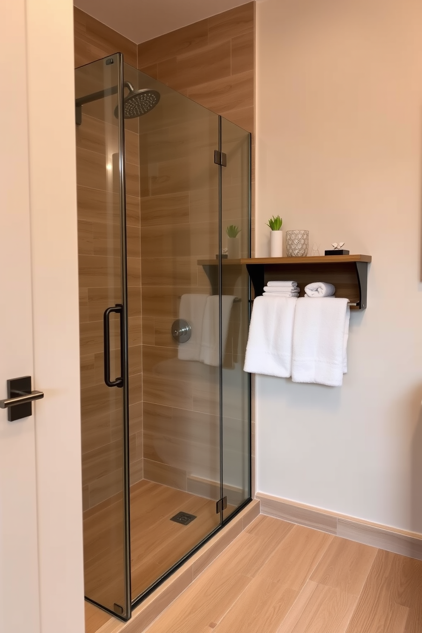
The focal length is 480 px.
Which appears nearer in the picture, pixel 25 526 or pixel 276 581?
pixel 25 526

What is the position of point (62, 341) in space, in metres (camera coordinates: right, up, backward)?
(-0.38, -0.07, -1.23)

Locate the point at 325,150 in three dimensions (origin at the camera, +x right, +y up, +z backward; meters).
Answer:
(0.51, 0.74, -2.13)

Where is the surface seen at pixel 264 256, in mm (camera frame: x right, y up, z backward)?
(262, 293, -2344)

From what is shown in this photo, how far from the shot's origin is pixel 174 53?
2504 mm

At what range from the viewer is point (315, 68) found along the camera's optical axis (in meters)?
2.13

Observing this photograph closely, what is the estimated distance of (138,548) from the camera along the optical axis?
6.25 feet

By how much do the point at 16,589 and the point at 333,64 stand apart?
222cm

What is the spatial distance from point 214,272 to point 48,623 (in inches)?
54.4

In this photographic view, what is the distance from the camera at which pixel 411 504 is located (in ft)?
6.68

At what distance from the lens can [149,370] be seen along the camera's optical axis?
2018 millimetres

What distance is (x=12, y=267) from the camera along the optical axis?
43.2 inches

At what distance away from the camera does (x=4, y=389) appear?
1.10 metres

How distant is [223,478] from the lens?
2225mm

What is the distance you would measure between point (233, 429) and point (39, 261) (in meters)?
1.42

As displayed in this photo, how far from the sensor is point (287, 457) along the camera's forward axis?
234 centimetres

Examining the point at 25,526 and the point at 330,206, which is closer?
the point at 25,526

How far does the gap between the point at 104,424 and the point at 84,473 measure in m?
0.17

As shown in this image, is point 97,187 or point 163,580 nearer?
point 97,187

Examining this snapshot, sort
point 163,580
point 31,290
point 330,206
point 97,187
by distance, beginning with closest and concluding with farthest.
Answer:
point 31,290 → point 97,187 → point 163,580 → point 330,206

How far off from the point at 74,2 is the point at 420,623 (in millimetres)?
2955

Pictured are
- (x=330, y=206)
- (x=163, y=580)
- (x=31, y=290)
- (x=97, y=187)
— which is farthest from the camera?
(x=330, y=206)

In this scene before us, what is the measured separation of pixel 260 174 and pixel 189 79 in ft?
2.14
